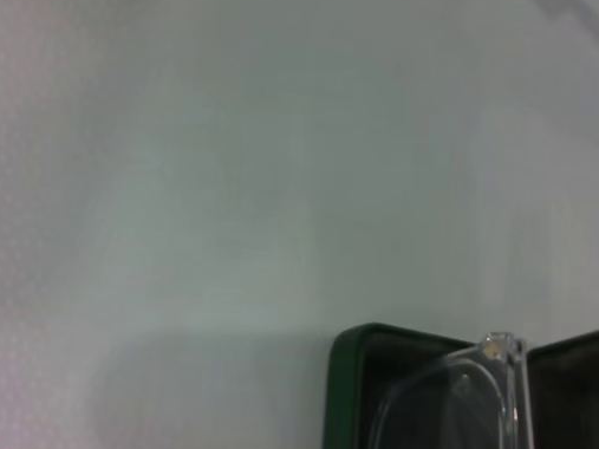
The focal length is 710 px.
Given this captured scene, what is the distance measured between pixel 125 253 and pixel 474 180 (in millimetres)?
148

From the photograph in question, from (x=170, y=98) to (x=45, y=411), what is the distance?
4.02 inches

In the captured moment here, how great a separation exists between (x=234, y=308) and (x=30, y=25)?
103 millimetres

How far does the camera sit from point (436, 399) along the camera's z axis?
0.735ft

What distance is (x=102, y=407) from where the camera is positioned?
7.57 inches

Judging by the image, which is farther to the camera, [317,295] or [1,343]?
[317,295]

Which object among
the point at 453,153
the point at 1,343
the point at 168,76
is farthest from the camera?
the point at 453,153

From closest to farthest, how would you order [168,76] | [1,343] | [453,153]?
[1,343] → [168,76] → [453,153]

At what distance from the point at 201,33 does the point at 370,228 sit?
0.088 m

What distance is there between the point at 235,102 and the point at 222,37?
23 mm

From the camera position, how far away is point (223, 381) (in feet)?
0.695

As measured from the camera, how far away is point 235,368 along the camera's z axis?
8.46 inches

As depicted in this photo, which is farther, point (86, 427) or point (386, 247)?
point (386, 247)

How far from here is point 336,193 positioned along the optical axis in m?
0.252

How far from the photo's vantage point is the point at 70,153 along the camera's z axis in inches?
8.16

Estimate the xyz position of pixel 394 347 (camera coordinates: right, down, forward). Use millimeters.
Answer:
(30, 40, 228)

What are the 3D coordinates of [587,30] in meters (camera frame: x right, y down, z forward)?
(0.139, -0.093, 0.354)

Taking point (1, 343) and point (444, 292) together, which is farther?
point (444, 292)

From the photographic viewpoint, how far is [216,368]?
0.212m

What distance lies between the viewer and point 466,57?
1.002ft

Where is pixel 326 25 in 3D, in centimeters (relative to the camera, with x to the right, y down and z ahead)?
(1.0, -7.4, 27.1)

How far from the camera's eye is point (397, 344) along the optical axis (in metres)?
0.229

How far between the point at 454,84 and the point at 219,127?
11.2cm
